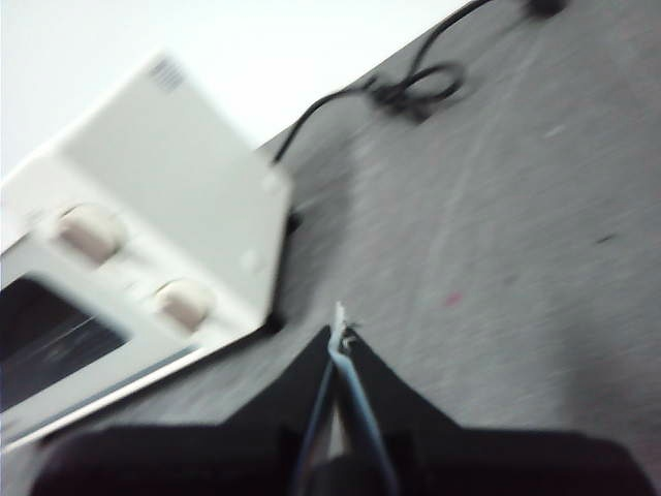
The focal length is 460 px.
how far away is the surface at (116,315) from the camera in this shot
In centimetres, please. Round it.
~34 cm.

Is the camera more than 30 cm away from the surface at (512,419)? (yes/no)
No.

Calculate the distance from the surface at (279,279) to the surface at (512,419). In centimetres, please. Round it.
~26 cm.

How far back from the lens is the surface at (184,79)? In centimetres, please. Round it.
~40 cm.

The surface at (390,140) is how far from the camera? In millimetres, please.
~499 mm.

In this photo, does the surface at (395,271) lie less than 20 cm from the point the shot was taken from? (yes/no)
No.

